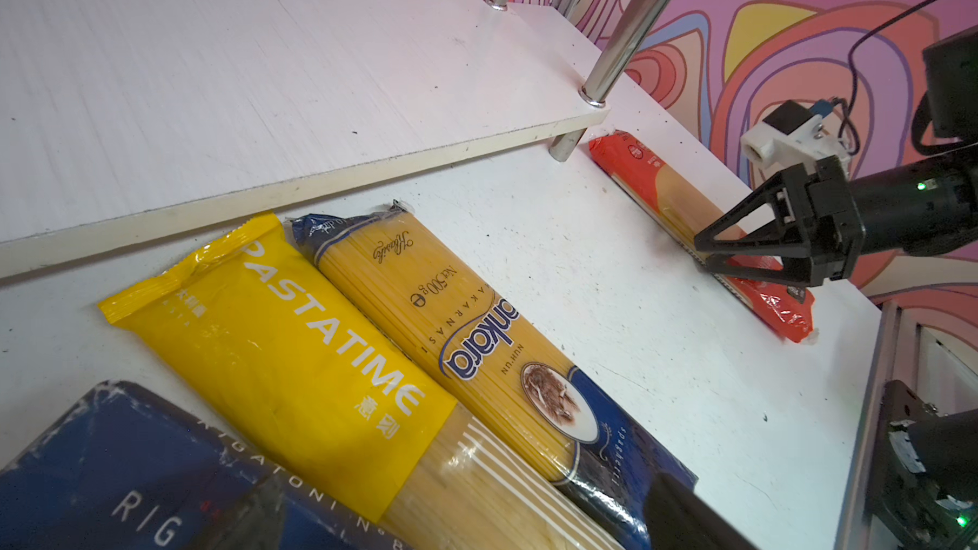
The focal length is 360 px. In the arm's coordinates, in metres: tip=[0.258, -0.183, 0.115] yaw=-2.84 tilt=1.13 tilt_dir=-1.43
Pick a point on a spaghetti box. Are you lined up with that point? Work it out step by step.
Spaghetti box: at (140, 518)
Where the gripper would land if lowered vertically: (397, 531)
Offset right in the picture ≈ -0.080 m
Offset up in the picture ≈ -0.002 m
Picture right, in the arm's axes = (cos(yaw), sin(yaw)) = (cos(-2.84), sin(-2.84)) = (-0.955, -0.297)
Picture up, in the arm's axes = (-sin(yaw), cos(yaw)) = (0.297, -0.955)
Move = offset right × picture right + offset up × picture up = -0.080 × (-0.955, -0.297) + (-0.002) × (0.297, -0.955) = (0.076, 0.026) m
Goal = tip + move = (0.258, -0.183) + (0.076, 0.026) = (0.334, -0.157) m
Distance to move = √(0.076² + 0.026²) = 0.080 m
Lined up (within 0.02 m)? 0.080 ≥ 0.02, so no
